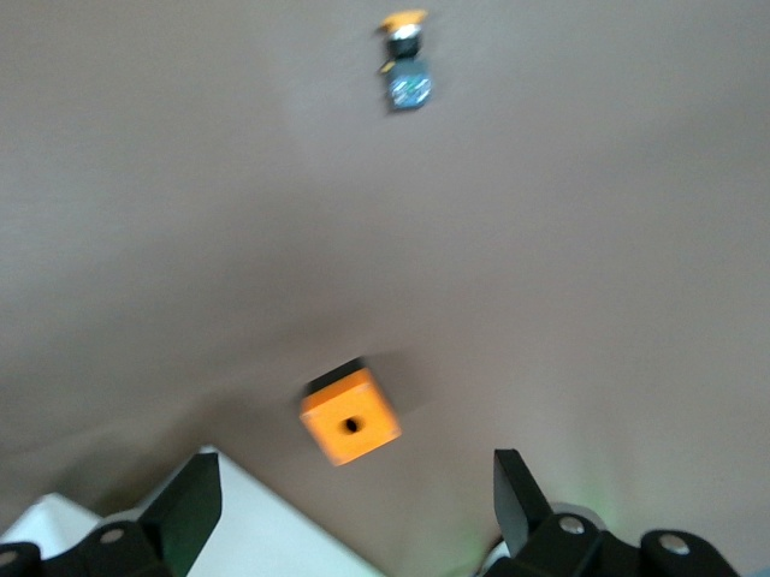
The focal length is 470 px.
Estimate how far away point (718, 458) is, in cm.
65.5
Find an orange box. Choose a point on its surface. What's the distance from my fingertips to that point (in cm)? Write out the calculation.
Where the fingertips would meet: at (357, 459), depth: about 16.4 cm
Orange box: at (349, 417), depth: about 51.2 cm
Forward = object depth - fingertip depth = 51.2 - 16.4 = 34.8 cm
Right of the fingertips: about -3.1 cm
Down from the fingertips: about 8.1 cm
Distance = sqrt(forward^2 + right^2 + down^2) = sqrt(34.8^2 + (-3.1)^2 + 8.1^2) = 35.9 cm
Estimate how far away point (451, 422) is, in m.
0.583
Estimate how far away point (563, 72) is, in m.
0.463
